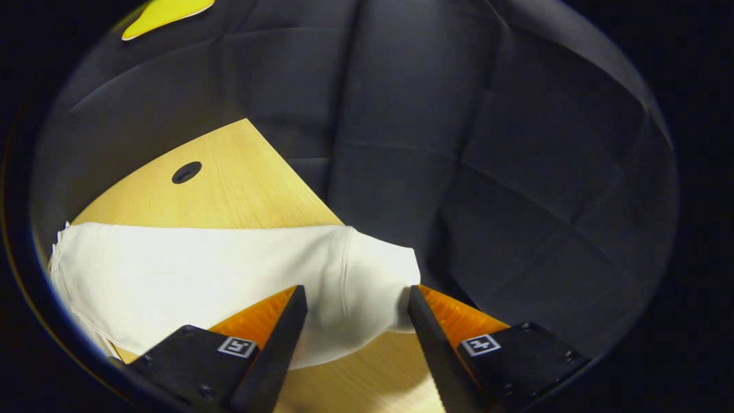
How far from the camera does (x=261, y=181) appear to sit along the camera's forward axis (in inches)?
9.47

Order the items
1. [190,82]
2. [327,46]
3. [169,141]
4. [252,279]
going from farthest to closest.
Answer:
[327,46] → [169,141] → [190,82] → [252,279]

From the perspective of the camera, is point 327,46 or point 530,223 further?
point 530,223

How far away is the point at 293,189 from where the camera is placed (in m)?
0.237

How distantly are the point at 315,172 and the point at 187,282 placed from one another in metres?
0.465

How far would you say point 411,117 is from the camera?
41.1 centimetres

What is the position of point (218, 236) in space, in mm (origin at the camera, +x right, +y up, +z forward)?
(-141, -34, 172)

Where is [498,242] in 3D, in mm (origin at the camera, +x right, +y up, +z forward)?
(328, -102, 464)

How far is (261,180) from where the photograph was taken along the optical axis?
0.242m

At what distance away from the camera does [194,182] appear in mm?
231

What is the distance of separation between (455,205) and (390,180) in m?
0.185

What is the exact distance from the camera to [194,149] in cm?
29.2

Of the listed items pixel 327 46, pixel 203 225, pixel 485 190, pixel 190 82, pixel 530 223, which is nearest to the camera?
pixel 203 225

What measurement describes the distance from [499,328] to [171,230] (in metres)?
0.299

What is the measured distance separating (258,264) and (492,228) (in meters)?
0.502

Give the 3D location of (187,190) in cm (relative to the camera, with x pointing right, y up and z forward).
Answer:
(-24.0, 2.2, 22.0)

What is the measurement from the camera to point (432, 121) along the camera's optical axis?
41.3cm

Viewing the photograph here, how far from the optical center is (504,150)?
37.2 cm

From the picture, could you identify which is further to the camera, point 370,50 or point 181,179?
point 370,50

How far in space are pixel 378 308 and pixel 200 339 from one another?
0.373ft

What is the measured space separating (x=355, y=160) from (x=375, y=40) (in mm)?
307

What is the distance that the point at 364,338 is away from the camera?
0.405ft

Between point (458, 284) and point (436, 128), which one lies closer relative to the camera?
point (436, 128)
